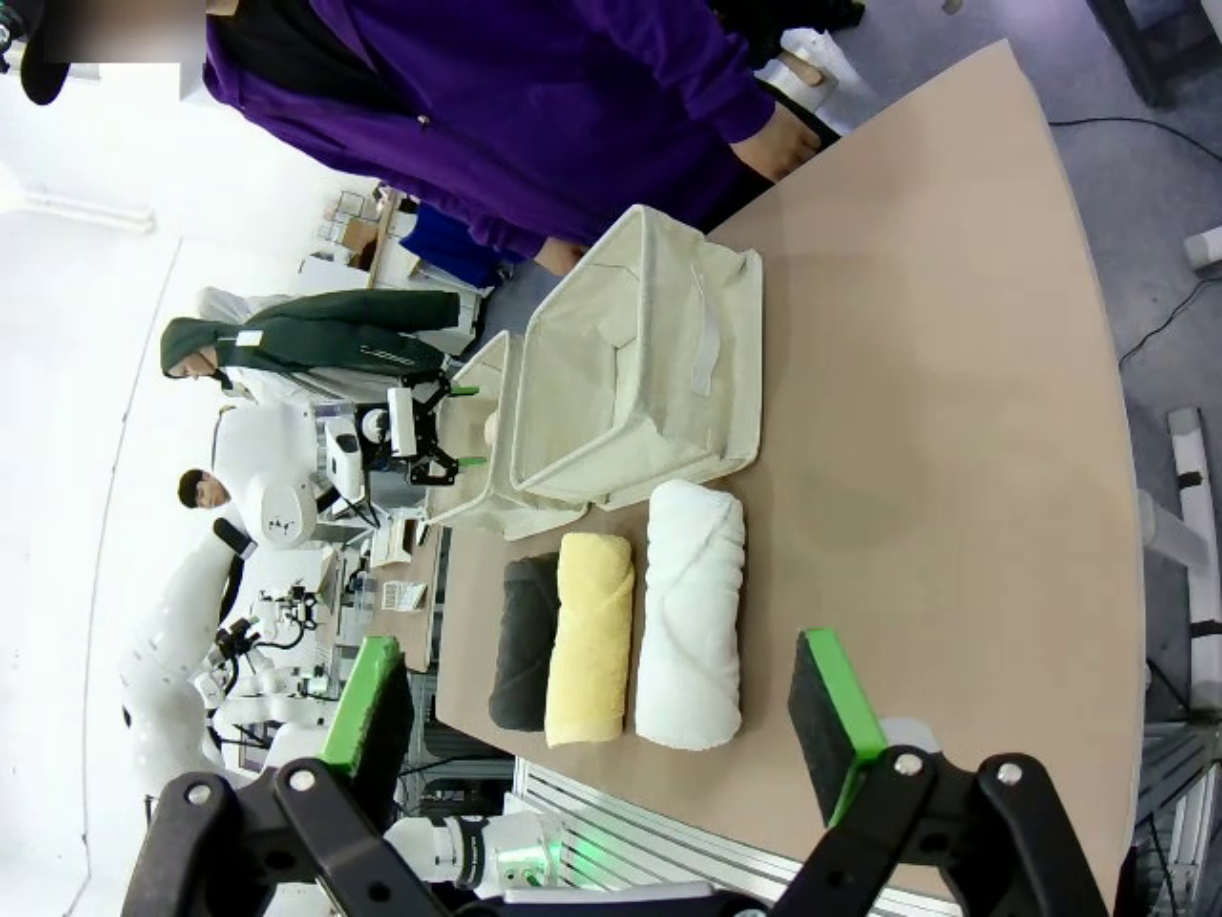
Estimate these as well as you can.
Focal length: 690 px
From the look of it, the yellow towel at <587, 682> is 66.4 centimetres from the camera.
The yellow towel at <587, 682> is approximately 7.4 centimetres in width.
The white towel at <697, 533> has a depth from the camera of 54.5 centimetres.
The physical width of the white towel at <697, 533> comes out to 7.2 centimetres.
The range from the camera to the dark grey towel at <531, 597> is 81.4 centimetres.
The Euclidean distance from the dark grey towel at <531, 597> to the yellow towel at <587, 682> measures 17.6 centimetres.
From one end to the other, the white towel at <697, 533> is roughly 21.2 centimetres.
